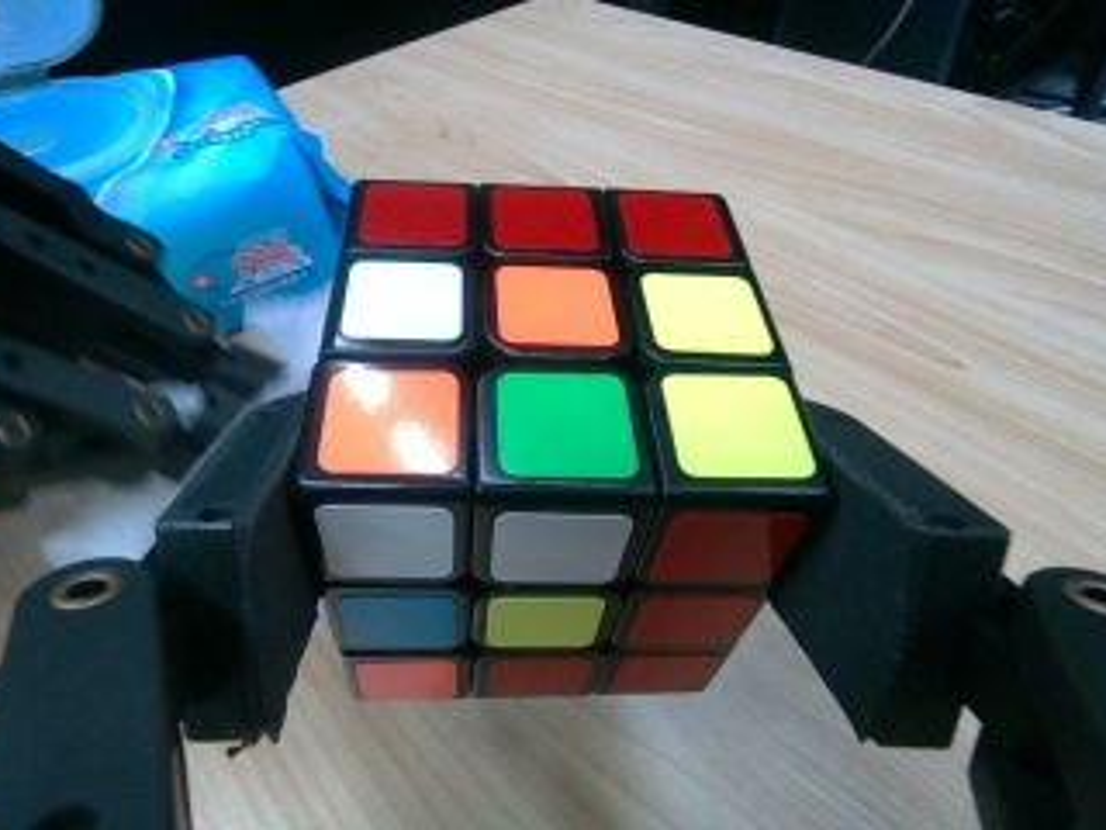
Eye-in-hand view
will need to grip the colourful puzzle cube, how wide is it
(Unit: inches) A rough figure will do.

2

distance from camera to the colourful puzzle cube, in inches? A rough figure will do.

3

